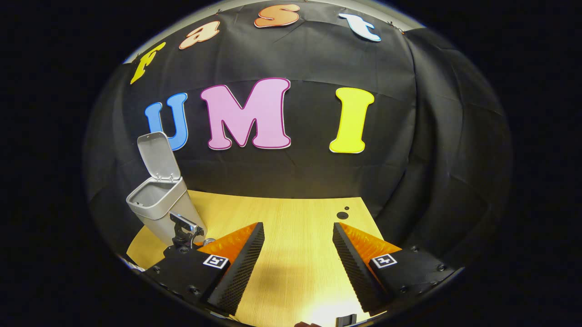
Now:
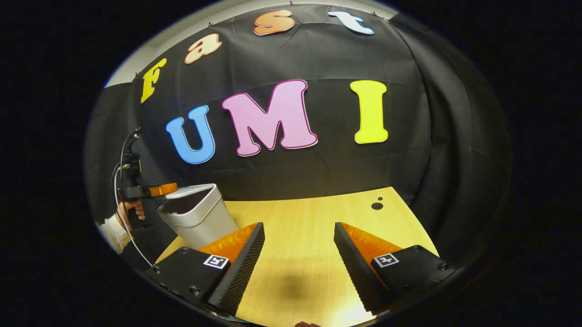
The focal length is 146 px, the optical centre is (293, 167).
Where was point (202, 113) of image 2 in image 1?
[180, 100]
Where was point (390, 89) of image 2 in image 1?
[378, 101]
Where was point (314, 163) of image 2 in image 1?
[284, 165]
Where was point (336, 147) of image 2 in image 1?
[308, 153]
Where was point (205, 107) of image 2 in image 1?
[184, 95]
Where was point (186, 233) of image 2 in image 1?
[152, 225]
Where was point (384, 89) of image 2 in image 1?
[372, 100]
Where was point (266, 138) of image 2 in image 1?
[238, 134]
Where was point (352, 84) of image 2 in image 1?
[338, 90]
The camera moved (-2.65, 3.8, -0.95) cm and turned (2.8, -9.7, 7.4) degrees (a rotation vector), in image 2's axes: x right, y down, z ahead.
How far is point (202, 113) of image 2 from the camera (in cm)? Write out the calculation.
In image 1: (180, 100)
Lens distortion: too large to triangulate
Depth by eye ≈ 53.5 cm
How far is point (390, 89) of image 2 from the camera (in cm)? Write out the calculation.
In image 1: (378, 101)
Lens distortion: too large to triangulate
Depth by eye ≈ 39.9 cm
